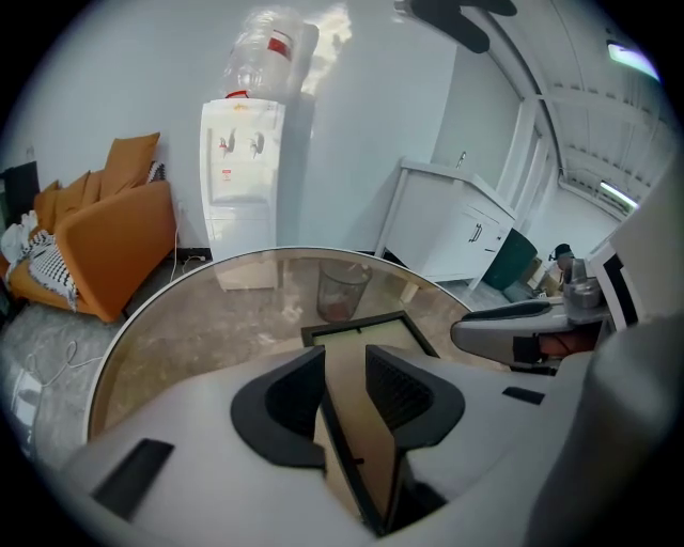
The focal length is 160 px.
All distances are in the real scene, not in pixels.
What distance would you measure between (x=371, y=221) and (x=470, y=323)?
1092mm

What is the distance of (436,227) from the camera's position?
0.769 meters

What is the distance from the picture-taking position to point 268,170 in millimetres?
518

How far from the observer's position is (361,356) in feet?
0.565

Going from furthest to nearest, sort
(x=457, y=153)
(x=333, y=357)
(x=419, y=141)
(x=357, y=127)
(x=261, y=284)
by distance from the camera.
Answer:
(x=457, y=153)
(x=419, y=141)
(x=357, y=127)
(x=261, y=284)
(x=333, y=357)

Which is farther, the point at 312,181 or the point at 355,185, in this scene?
the point at 355,185

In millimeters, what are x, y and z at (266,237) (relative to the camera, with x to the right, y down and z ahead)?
(-340, -147, 654)

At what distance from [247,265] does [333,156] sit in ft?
2.722

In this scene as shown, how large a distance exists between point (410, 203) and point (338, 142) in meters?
0.565

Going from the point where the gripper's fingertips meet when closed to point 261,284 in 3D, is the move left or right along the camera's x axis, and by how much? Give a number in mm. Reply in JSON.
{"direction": "left", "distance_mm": 189}

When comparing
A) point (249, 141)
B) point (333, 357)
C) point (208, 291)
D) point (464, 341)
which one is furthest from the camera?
point (249, 141)

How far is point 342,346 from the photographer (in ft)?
0.575

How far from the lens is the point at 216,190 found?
19.12 inches

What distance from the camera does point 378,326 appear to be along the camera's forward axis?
0.209 metres

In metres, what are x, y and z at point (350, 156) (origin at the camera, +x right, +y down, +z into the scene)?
(0.031, -0.671, 0.823)

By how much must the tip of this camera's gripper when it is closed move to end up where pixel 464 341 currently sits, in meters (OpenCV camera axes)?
(0.096, 0.007, 0.004)

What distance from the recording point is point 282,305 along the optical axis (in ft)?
1.253

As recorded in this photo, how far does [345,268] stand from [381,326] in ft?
0.700

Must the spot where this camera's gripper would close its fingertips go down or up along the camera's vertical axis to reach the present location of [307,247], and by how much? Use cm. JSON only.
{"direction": "up", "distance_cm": 10.9}

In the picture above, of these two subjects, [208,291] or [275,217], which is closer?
[208,291]

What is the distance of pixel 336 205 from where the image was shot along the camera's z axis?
0.980m

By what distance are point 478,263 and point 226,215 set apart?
166.9 centimetres

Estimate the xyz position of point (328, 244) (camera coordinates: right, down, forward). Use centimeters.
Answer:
(-11.4, -19.4, 112.9)

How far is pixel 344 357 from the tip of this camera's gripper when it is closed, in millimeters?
71

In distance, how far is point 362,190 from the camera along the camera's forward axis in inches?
38.25

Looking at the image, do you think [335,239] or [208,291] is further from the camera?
[335,239]

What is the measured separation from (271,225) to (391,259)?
40.18 inches
